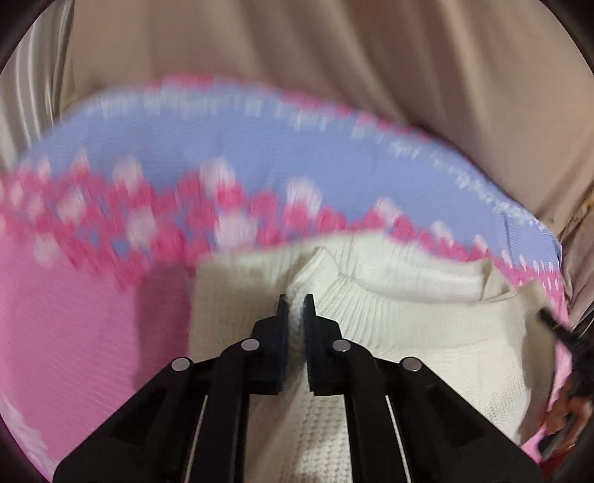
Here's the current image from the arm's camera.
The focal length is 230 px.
Question: For the log: distance between the spot at 280,290 and the spot at 457,231 in cm?
Answer: approx. 28.3cm

Question: what depth is the spot at 374,246 at
Answer in cm.
Answer: approx. 20.9cm

Question: I'd like the distance from the camera to the spot at 195,77. Answer in cm.
Answer: approx. 30.0cm

Question: camera to the spot at 184,263 distance pls
Answer in cm.
Answer: approx. 16.0cm

Question: Which is at less depth: the spot at 457,231 or the spot at 299,372?
Answer: the spot at 299,372

Question: I want to know how far the spot at 454,103 is from the camera. Answer in cm.
Answer: approx. 26.4cm

Question: Distance of the spot at 280,290 from the lens in cm?
Answer: approx. 14.3cm

Question: Distance from the spot at 454,103 to the spot at 374,246 in cm?
Answer: approx. 32.0cm

